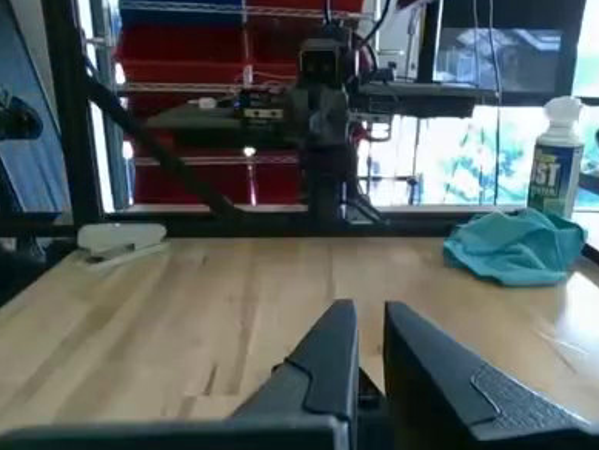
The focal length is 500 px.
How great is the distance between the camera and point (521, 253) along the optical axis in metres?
0.609

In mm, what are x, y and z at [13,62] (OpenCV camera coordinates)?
(-1456, -828, 2673)

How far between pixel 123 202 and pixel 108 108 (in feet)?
0.575

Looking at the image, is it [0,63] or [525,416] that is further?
[0,63]

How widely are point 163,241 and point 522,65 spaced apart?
3.349 metres

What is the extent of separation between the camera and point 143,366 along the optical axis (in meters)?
0.431

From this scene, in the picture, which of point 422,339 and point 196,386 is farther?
point 196,386

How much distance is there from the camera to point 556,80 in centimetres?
336.3

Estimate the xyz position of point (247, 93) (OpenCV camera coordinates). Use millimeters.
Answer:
(-61, -156, 607)

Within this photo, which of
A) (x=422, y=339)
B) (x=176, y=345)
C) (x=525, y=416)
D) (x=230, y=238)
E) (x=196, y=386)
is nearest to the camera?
(x=525, y=416)

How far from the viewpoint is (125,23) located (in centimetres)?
236.8

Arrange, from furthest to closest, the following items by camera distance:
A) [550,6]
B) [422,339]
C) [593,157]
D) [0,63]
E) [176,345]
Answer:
1. [550,6]
2. [0,63]
3. [593,157]
4. [176,345]
5. [422,339]

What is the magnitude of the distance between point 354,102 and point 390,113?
0.045 m

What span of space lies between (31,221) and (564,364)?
743 millimetres

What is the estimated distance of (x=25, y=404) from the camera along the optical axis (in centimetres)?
38.3

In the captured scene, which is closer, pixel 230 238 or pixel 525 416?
pixel 525 416

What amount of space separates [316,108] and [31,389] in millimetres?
376

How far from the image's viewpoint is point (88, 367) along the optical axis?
0.430m

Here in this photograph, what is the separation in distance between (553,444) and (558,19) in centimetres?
394.5

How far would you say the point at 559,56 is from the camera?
10.913ft

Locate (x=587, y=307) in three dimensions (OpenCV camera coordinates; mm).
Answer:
(318, 91, 526)

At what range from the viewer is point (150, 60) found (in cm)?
237.9

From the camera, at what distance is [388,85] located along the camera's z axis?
584 millimetres
